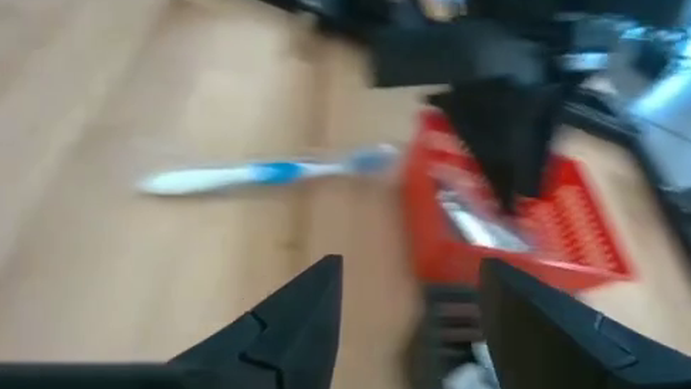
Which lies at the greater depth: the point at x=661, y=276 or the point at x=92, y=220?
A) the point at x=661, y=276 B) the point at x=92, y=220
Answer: A
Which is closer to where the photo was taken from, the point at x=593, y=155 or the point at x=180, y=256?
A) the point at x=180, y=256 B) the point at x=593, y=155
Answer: A
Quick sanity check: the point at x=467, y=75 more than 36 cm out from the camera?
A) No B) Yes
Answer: A
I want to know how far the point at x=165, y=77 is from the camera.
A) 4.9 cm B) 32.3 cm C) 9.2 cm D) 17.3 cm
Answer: B
